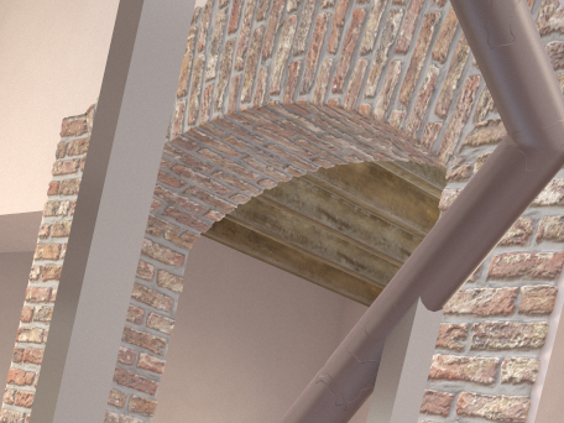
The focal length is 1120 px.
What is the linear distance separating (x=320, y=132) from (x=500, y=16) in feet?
9.19

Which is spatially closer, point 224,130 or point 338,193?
point 224,130

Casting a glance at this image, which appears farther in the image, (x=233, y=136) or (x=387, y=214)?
(x=387, y=214)

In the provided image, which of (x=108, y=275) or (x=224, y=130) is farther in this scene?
(x=224, y=130)

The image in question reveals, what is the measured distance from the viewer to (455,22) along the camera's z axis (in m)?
2.98

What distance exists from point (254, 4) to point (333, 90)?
1.94 ft

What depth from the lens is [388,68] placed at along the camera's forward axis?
3.14 meters

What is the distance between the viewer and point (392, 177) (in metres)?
5.16

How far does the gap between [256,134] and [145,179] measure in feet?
10.2

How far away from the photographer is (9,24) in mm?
5424

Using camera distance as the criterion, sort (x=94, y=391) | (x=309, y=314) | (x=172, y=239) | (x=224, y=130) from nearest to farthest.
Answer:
(x=94, y=391)
(x=224, y=130)
(x=172, y=239)
(x=309, y=314)

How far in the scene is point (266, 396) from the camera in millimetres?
7424

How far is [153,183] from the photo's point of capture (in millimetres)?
704

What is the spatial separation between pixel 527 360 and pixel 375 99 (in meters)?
0.99

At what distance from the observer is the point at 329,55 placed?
3.39 metres

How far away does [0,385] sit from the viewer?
21.1 feet

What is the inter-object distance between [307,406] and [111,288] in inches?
14.5

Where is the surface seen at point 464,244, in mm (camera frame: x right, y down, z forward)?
(145, 22, 937)

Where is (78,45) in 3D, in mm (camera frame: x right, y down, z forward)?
(-740, -566, 4789)

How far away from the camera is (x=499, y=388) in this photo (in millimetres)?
2441

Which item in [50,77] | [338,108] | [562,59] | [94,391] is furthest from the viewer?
[50,77]

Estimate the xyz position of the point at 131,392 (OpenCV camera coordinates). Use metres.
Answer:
(-0.56, 0.65, 4.28)

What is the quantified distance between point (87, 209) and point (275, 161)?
3.28m
